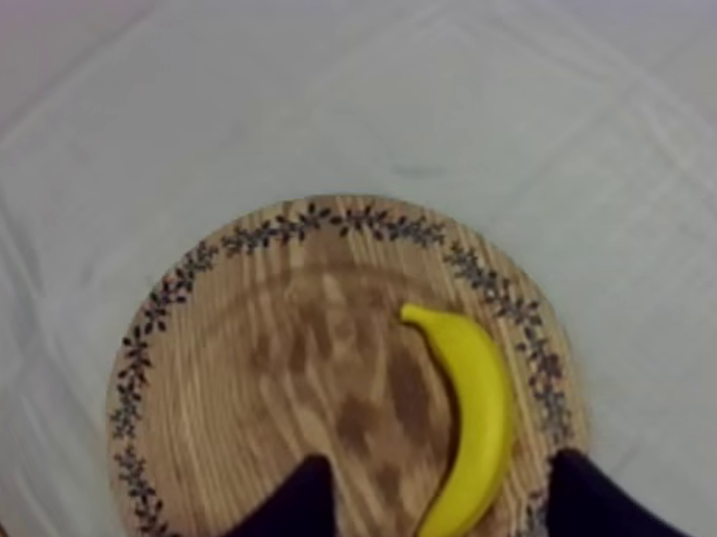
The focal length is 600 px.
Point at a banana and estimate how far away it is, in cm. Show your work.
Location: (466, 351)
Endpoints: (453, 313), (468, 530)
Size in pixels = √((468 − 453)² + (530 − 313)²) = 218 px
True size ≈ 14.1 cm
Distance = focal length × true size ÷ size in pixels = 600 × 14.1 ÷ 218 = 38.8 cm
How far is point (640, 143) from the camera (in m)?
0.459
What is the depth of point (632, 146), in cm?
45.8
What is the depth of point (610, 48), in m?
0.491
